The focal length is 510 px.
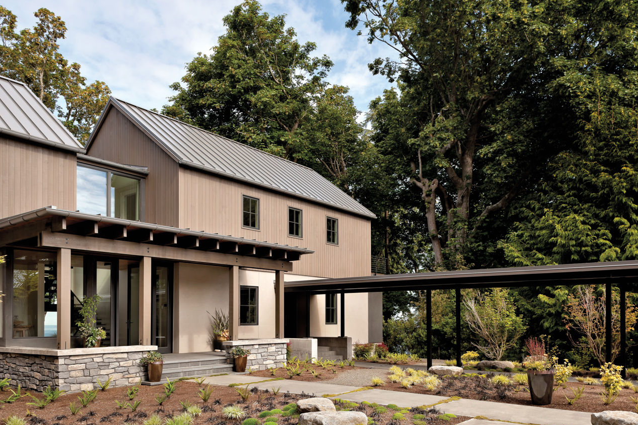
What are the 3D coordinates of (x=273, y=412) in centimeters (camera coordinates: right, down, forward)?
(-61, 269, 680)

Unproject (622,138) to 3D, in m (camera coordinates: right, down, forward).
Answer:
(10.35, -2.51, 17.39)

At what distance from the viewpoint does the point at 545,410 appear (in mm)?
7545

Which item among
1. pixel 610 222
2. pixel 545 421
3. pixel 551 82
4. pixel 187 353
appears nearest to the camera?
pixel 545 421

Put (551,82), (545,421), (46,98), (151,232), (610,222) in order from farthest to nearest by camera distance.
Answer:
(46,98), (551,82), (610,222), (151,232), (545,421)

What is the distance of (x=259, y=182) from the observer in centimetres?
1646

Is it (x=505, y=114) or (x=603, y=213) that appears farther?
(x=505, y=114)

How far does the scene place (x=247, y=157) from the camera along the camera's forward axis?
18568mm

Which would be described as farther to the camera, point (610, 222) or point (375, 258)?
point (375, 258)

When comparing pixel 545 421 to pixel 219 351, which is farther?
pixel 219 351

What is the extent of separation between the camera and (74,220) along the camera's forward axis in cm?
914

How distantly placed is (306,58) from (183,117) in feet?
27.0

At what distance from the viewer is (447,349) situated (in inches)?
777

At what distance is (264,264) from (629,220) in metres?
12.4

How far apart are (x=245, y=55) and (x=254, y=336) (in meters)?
19.1

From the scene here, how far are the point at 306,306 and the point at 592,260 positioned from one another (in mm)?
9872

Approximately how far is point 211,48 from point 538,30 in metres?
18.0

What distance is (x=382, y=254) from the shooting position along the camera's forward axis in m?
31.3

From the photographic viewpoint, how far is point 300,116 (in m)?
29.5

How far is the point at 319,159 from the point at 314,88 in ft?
14.0

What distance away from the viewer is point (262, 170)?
18174 millimetres

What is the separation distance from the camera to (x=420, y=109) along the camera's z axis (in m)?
26.5

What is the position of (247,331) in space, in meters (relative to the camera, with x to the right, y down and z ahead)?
(-2.12, 3.56, 15.19)
